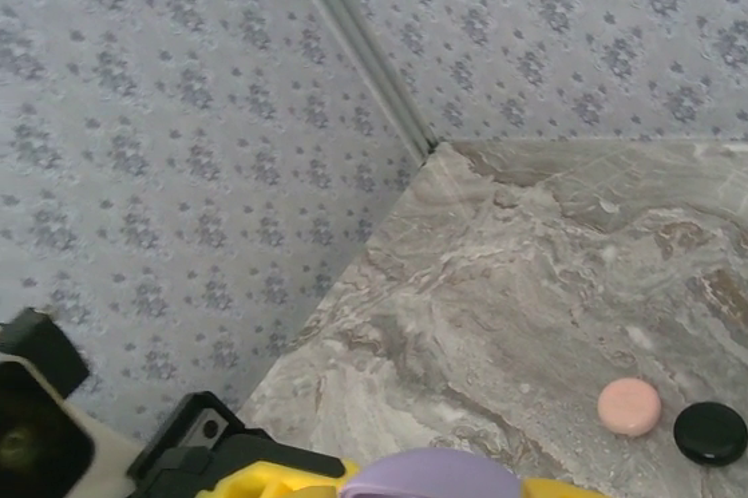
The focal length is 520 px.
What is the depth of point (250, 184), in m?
0.712
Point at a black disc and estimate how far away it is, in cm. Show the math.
Location: (711, 434)
Opposite edges: (711, 402), (711, 465)
Span in pixels = 465 - 402 = 63 px
Physical span ≈ 4.6 cm
Depth = focal length × physical span / span in pixels = 520 × 4.6 / 63 = 38.0 cm
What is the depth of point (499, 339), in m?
0.552
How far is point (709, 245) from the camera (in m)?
0.493
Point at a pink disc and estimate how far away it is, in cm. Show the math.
Location: (628, 404)
Opposite edges: (598, 400), (660, 411)
Span in pixels = √((660 - 598)² + (411 - 400)²) = 63 px
Physical span ≈ 4.8 cm
Depth = focal length × physical span / span in pixels = 520 × 4.8 / 63 = 39.6 cm
